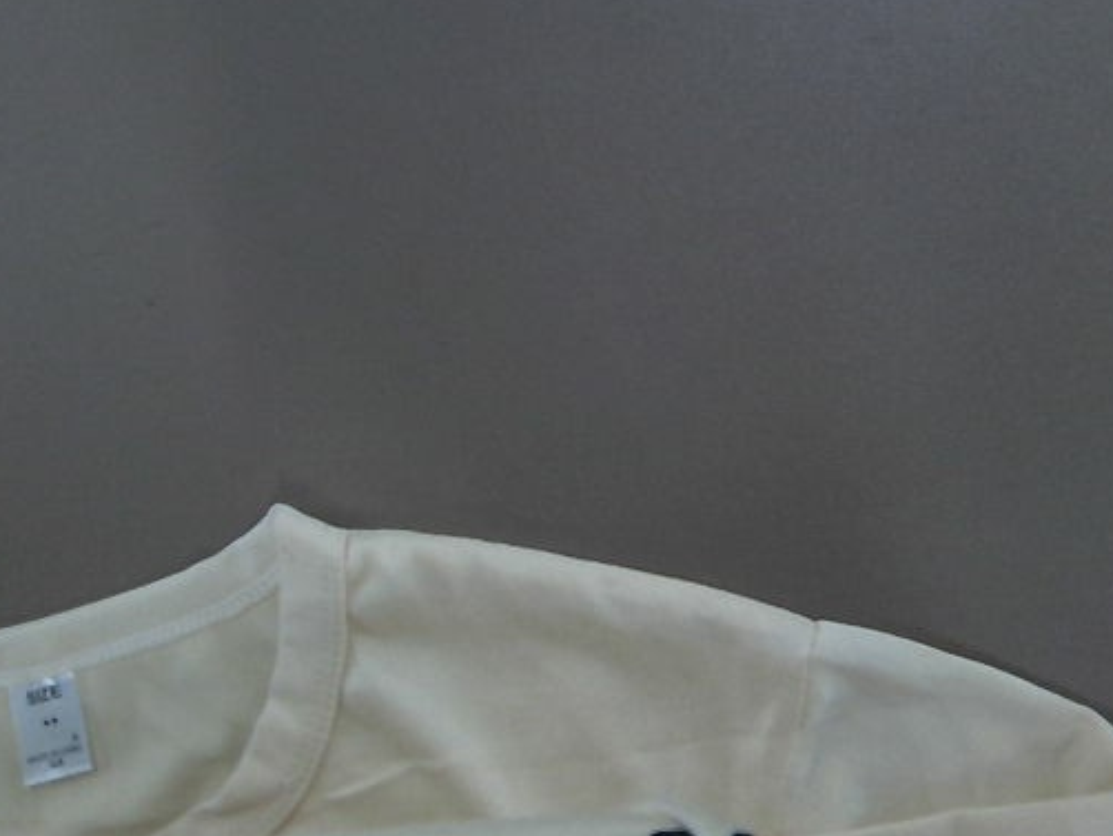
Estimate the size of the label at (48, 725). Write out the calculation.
Real span ≈ 2.6 cm
Edge pixels: (39, 682), (60, 780)
Apparent span = √((60 - 39)² + (780 - 682)²) = 100 px
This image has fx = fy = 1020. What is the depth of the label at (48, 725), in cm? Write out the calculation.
Depth = focal length × real span / apparent span = 1020 × 2.6 / 100 = 26.5 cm
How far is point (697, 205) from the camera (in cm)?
24.8
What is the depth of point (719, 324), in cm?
24.5
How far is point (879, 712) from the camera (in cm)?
22.8
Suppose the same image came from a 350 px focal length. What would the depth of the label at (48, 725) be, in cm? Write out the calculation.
Depth = focal length × real span / apparent span = 350 × 2.6 / 100 = 9.1 cm
